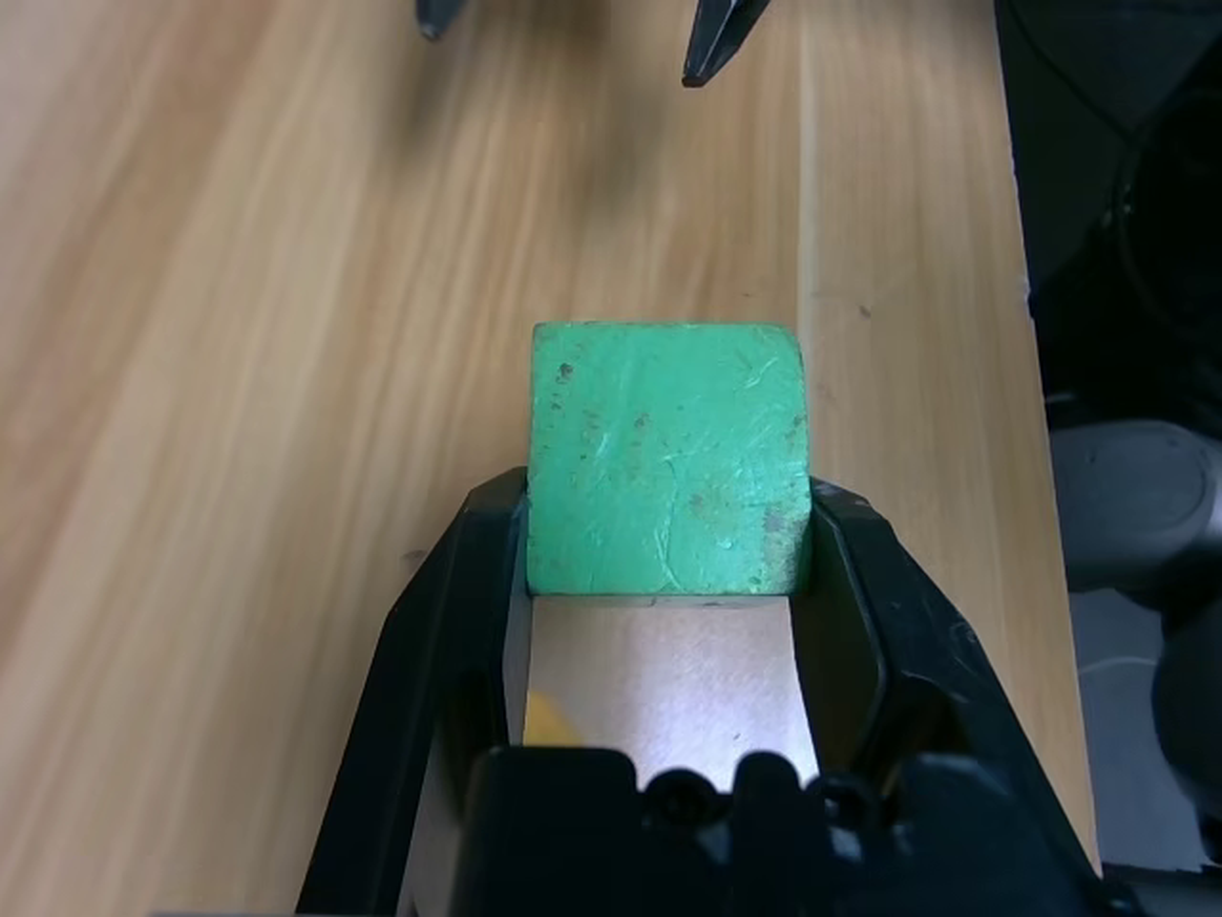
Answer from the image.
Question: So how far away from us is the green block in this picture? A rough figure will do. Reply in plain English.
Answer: 106 mm from the camera.

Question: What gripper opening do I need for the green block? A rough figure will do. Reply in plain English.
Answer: Somewhere near 40 mm.

